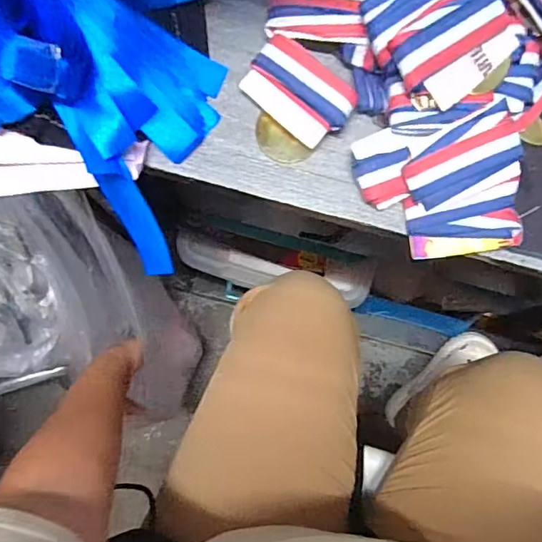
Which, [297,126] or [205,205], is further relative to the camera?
[205,205]

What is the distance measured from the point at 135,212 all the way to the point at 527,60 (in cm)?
29.2

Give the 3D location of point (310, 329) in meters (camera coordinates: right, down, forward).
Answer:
(0.044, 0.065, 0.542)

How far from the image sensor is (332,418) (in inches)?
20.79

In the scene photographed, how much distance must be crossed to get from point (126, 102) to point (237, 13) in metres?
0.117

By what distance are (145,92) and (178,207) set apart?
0.388 m

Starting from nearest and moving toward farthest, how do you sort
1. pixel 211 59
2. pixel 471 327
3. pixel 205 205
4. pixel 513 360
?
1. pixel 211 59
2. pixel 513 360
3. pixel 205 205
4. pixel 471 327

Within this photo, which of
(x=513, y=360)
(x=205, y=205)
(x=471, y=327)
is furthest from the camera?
(x=471, y=327)

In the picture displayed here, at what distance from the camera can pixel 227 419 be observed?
515mm

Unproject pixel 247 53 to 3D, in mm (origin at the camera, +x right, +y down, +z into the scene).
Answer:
(-16, -156, 395)

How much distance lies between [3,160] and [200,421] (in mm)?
295

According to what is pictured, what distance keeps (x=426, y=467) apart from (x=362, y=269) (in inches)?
12.91

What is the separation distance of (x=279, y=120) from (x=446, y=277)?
0.593 metres

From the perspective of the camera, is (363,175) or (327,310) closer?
(363,175)

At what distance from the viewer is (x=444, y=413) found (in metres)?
0.522

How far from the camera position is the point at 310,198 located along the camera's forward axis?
14.54 inches

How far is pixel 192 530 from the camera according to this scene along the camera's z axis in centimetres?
46.8

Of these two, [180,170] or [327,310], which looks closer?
[180,170]

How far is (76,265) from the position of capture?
2.069ft

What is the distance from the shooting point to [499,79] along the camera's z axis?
1.144 feet

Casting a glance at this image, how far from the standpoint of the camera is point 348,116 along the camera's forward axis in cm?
36.8

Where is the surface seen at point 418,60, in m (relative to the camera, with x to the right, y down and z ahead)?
(0.095, -0.131, 0.333)

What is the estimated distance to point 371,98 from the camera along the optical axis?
37.0 cm
